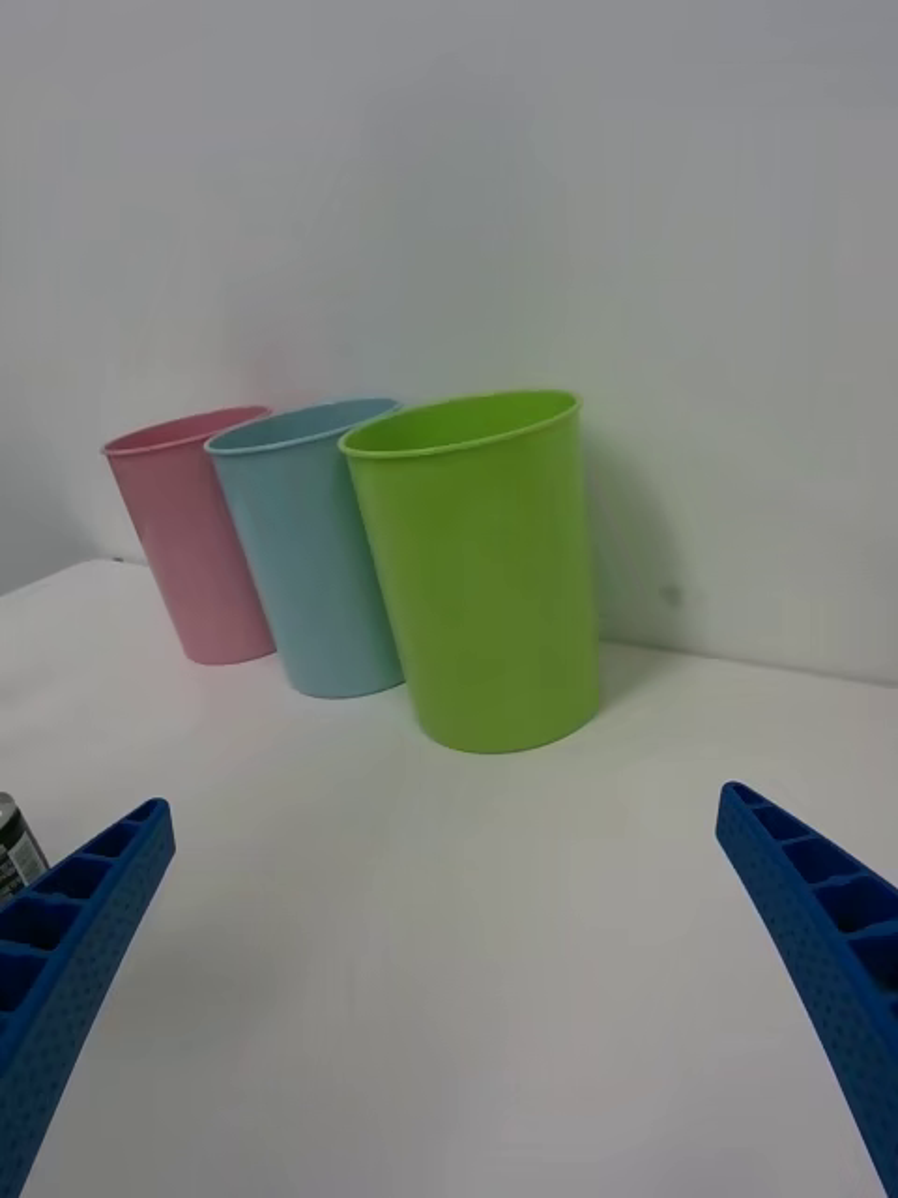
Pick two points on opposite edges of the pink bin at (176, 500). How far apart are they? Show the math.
Physical size ≈ 25.2 cm
Opposite edges: (186, 419), (190, 658)
Size in the image = √((190 − 186)² + (658 − 419)²) = 239 px
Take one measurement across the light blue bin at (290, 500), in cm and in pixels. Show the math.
Physical size ≈ 25.7 cm
Opposite edges: (301, 409), (305, 692)
Size in the image = √((305 − 301)² + (692 − 409)²) = 283 px
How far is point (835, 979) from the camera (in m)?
0.094
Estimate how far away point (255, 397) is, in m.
0.769
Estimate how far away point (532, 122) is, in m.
0.485
